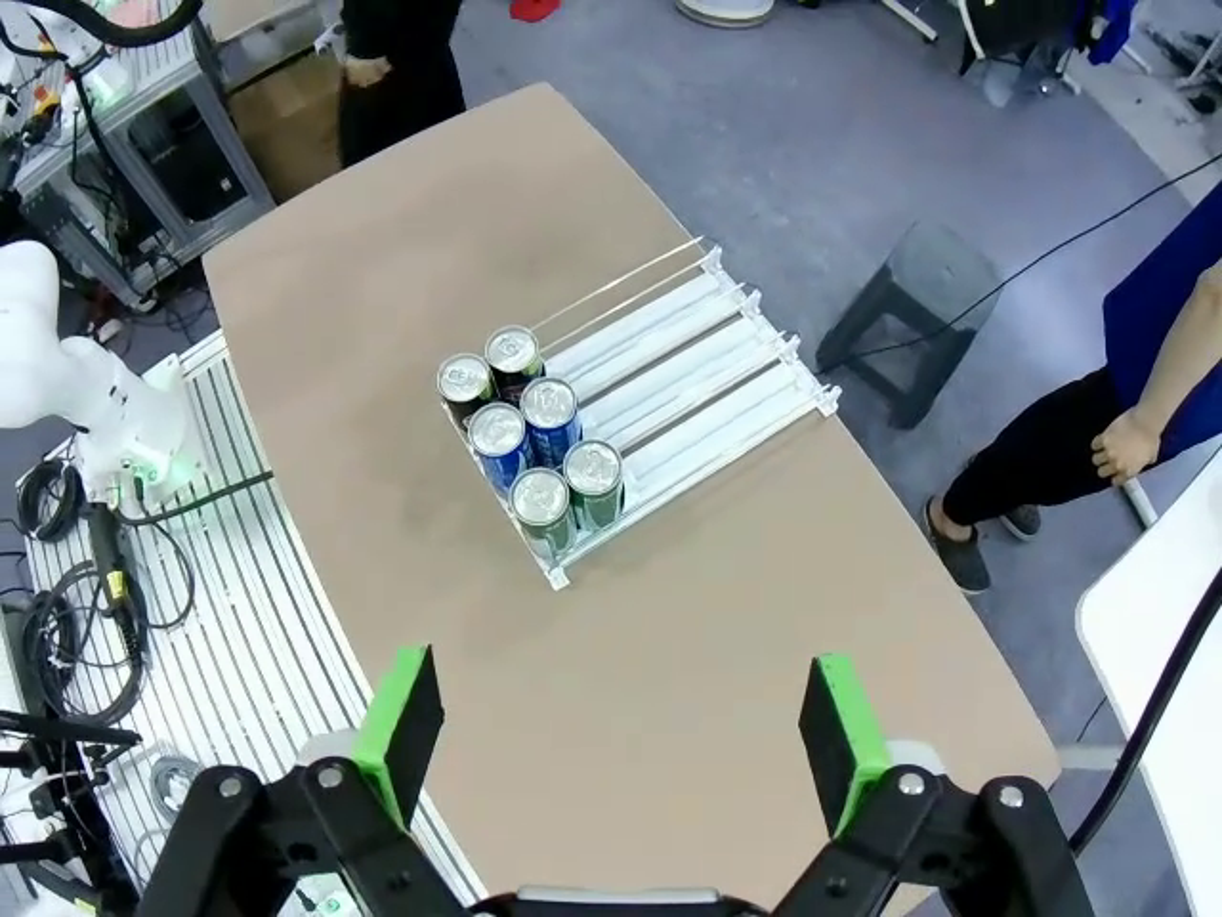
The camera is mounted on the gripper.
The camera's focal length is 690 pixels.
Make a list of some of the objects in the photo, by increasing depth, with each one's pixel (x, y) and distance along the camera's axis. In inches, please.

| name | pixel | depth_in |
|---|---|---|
| green soda can | [539, 499] | 23.1 |
| green soda can | [592, 470] | 23.4 |
| blue soda can | [497, 432] | 23.8 |
| blue soda can | [548, 407] | 24.1 |
| black soda can | [464, 383] | 25.3 |
| black soda can | [512, 354] | 25.6 |
| white can rack | [686, 377] | 30.5 |
| white table | [262, 665] | 31.6 |
| gray plastic stool | [932, 281] | 54.1 |

